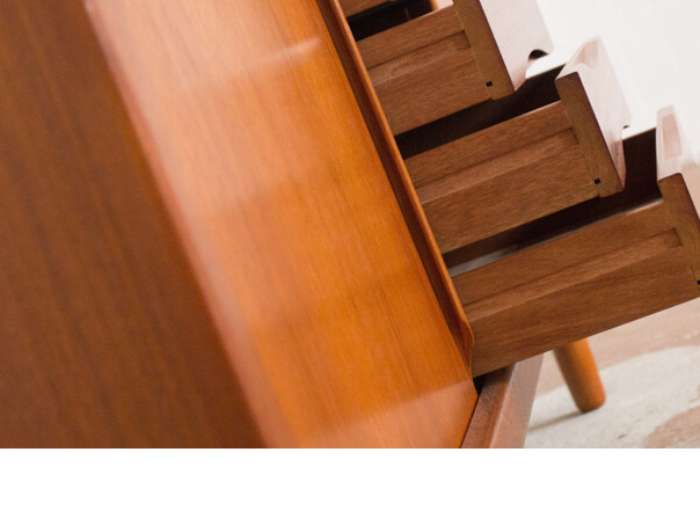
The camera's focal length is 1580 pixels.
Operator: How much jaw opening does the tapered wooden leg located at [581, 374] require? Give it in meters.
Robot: Approximately 0.041 meters
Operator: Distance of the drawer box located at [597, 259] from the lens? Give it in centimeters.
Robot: Approximately 125.0 centimeters
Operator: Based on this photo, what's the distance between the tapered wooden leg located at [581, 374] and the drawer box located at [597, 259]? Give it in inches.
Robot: Approximately 25.1 inches
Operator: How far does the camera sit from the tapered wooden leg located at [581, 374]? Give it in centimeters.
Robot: Approximately 185.1 centimeters
